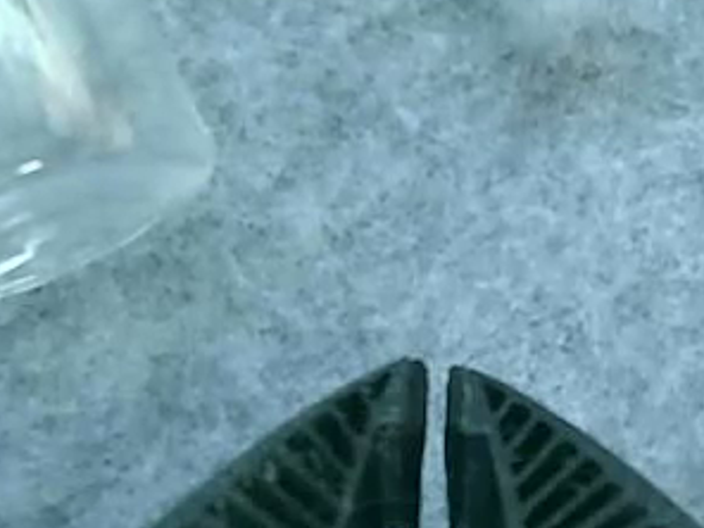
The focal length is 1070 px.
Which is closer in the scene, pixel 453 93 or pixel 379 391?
pixel 379 391

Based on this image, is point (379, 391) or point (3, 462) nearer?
point (379, 391)

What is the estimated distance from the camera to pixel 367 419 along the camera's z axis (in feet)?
0.378

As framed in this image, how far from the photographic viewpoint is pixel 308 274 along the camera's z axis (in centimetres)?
14.0

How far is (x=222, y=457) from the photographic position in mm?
140

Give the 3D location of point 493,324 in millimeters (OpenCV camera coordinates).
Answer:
(18, 8, 137)

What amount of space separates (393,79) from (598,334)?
4.3cm

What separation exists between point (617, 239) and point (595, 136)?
1.4 centimetres

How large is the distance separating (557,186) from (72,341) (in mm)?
65

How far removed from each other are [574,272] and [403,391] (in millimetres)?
31

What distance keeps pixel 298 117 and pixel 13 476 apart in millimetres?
57

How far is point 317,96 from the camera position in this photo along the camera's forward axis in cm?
14.2

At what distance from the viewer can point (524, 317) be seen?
0.447 feet

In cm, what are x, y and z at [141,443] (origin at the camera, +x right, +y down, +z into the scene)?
(-2.6, 2.2, 14.1)

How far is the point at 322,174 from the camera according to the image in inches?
5.55

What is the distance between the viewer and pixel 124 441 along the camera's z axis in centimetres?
14.1

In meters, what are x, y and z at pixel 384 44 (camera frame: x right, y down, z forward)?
(0.004, -0.029, 0.141)

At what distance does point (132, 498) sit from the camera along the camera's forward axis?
14.0 cm

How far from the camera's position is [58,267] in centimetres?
14.4

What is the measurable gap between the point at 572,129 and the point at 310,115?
0.113 feet

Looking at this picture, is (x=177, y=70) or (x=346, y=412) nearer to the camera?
(x=346, y=412)
